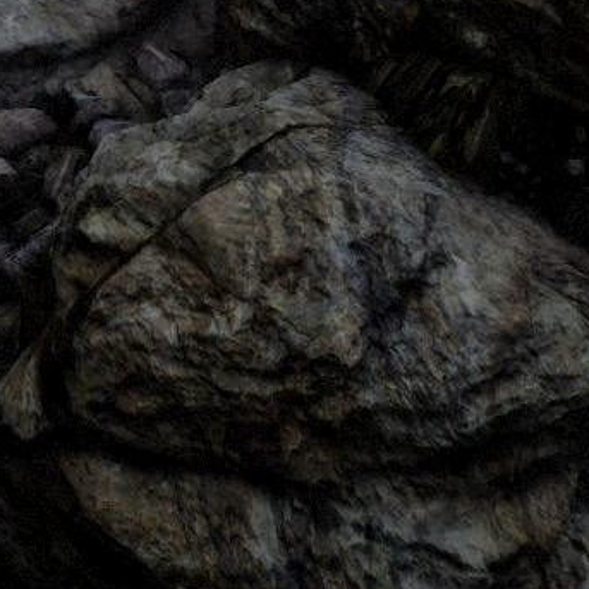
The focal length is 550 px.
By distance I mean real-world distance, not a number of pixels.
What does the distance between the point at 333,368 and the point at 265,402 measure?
362 mm

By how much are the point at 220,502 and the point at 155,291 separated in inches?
41.3

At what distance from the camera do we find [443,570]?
2.84 meters

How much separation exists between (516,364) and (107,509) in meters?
2.11

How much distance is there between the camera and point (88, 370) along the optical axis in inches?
114

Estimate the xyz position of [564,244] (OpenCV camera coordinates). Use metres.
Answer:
(1.70, -0.32, 3.31)

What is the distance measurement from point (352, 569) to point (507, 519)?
823mm

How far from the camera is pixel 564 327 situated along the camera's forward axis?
9.75ft

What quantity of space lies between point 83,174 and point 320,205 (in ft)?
5.90

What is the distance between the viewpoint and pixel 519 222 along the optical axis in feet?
11.0

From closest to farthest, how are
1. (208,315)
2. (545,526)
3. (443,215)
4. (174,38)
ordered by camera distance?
1. (208,315)
2. (545,526)
3. (443,215)
4. (174,38)

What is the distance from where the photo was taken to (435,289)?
9.66ft

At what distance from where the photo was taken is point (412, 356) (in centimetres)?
283

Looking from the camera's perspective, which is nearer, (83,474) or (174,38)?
(83,474)

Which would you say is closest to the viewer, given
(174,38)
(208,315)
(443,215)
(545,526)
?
(208,315)

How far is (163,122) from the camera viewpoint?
13.7 ft

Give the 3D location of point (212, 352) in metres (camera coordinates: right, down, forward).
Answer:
(-0.38, 0.25, 2.75)

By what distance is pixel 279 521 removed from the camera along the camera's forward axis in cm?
285

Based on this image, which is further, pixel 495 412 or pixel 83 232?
pixel 83 232

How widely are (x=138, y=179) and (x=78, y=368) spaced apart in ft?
3.61

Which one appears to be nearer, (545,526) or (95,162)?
(545,526)

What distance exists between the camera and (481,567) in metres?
2.86

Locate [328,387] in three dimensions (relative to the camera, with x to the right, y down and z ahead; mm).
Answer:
(181, 428, 2801)
